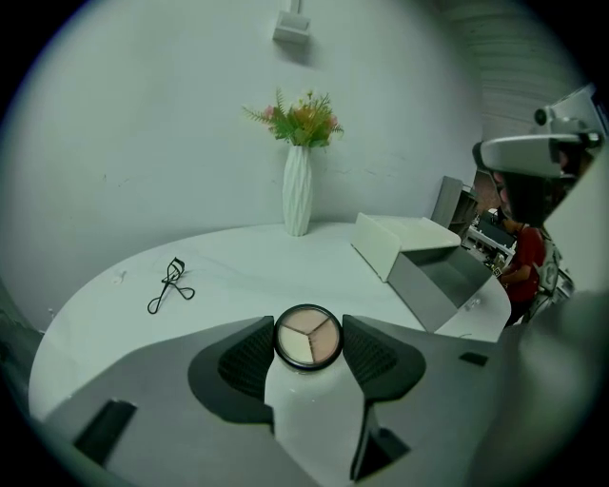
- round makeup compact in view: true
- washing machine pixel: no washing machine in view
